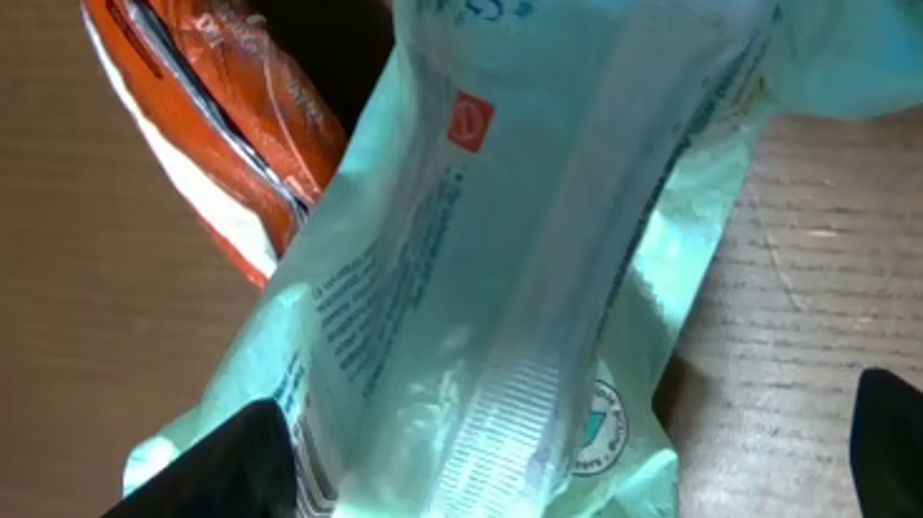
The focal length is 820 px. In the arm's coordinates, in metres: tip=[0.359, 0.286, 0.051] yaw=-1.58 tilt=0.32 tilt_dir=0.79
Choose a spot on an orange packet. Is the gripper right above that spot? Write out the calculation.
Orange packet: at (237, 124)
Going straight down, the gripper lands at: (549, 462)
Gap right in the picture ≈ -0.058 m
Gap up in the picture ≈ 0.032 m
Picture right, in the arm's axes = (cos(yaw), sin(yaw)) = (cos(-1.58), sin(-1.58)) = (-0.009, -1.000)
Picture up, in the arm's axes = (-sin(yaw), cos(yaw)) = (1.000, -0.009)
Move = gap right × picture right + gap up × picture up = -0.058 × (-0.009, -1.000) + 0.032 × (1.000, -0.009) = (0.033, 0.058) m
Goal = tip + move = (0.359, 0.286) + (0.033, 0.058) = (0.392, 0.344) m
Distance to move = √(0.033² + 0.058²) = 0.067 m
Lined up (within 0.02 m)? 0.067 ≥ 0.02, so no
